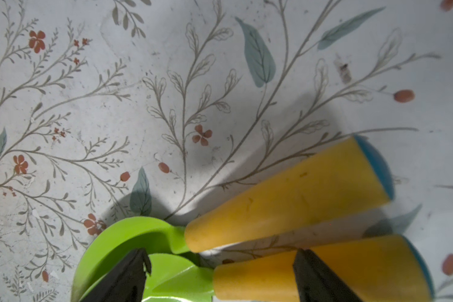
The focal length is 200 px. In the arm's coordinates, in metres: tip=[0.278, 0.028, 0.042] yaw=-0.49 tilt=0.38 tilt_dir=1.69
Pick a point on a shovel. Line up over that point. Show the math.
Shovel: at (337, 184)
Where the gripper would land: (229, 243)
Gap right in the image ≈ 0.044 m
Gap up in the image ≈ 0.039 m
Image right, in the arm's axes = (cos(yaw), sin(yaw)) = (cos(-0.49), sin(-0.49)) = (0.882, -0.471)
Image up, in the arm's axes = (-sin(yaw), cos(yaw)) = (0.471, 0.882)
Move = gap right × image right + gap up × image up = 0.044 × (0.882, -0.471) + 0.039 × (0.471, 0.882) = (0.057, 0.014) m
Target = tip + move = (0.278, 0.028) + (0.057, 0.014) = (0.335, 0.042) m
Distance to move = √(0.057² + 0.014²) = 0.059 m
Already lined up (within 0.02 m)? 0.059 ≥ 0.02, so no
